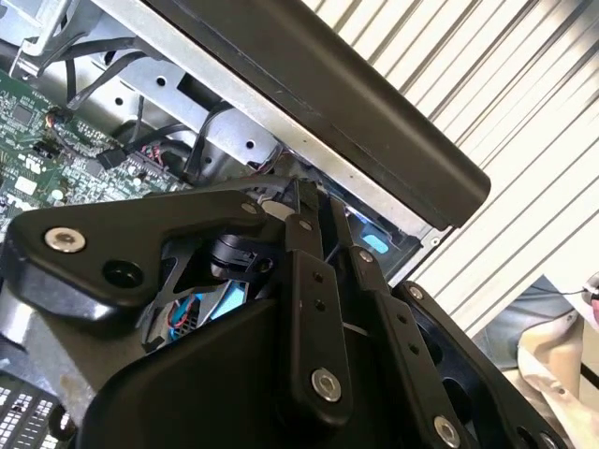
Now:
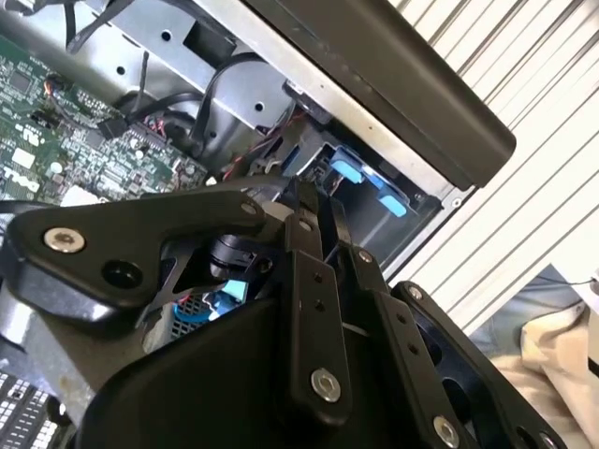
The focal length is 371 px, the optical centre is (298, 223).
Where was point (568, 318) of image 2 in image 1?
[560, 327]
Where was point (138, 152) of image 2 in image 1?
[135, 180]
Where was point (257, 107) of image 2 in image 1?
[248, 144]
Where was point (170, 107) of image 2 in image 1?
[168, 136]
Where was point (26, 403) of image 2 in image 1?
[28, 418]
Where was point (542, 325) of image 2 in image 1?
[536, 334]
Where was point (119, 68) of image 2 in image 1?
[117, 99]
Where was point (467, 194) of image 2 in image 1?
[445, 233]
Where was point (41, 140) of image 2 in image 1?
[43, 169]
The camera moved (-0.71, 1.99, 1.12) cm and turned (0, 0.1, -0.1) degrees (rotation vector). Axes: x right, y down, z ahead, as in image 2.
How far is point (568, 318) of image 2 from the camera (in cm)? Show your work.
In image 1: (560, 327)
Lens distortion: small
Without the rotation = (560, 327) rotated by (0, -0.1, 0.1) degrees = (559, 327)
Shift in x = 559 - 568 = -9 px, too small to triangulate
Estimated depth ≈ 67.7 cm
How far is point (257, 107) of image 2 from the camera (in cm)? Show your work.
In image 1: (248, 144)
Lens distortion: small
Without the rotation = (248, 144) rotated by (0, -0.1, 0.1) degrees = (247, 144)
Shift in y = 144 - 107 = 37 px
Pixels from centre = 144 - 223 = -79 px
Depth = (focal length · move down - pixels from centre · move ahead) / shift = (371 · 1.99 - (-79) · 1.12) / 37 = (738.29 - (-88.48)) / 37 = 826.77 / 37 = 22.3 cm
